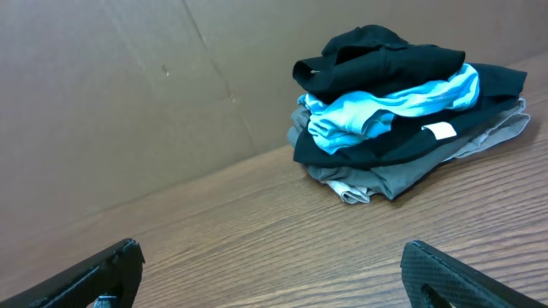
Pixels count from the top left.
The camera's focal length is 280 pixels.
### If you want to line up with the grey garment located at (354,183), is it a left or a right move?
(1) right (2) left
(1)

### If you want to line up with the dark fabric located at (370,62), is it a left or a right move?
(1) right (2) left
(1)

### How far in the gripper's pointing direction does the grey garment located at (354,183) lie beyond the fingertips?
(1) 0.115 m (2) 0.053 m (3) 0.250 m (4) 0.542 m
(3)

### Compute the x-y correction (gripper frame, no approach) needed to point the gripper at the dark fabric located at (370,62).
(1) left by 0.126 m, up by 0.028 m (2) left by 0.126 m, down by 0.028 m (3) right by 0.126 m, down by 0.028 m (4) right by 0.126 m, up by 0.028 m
(4)

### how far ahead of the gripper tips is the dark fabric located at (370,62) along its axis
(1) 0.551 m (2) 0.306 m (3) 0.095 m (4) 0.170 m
(2)

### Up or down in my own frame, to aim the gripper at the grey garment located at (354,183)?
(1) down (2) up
(1)

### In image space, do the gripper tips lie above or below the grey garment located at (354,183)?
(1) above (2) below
(2)

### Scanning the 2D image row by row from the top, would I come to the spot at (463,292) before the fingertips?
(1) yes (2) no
(2)

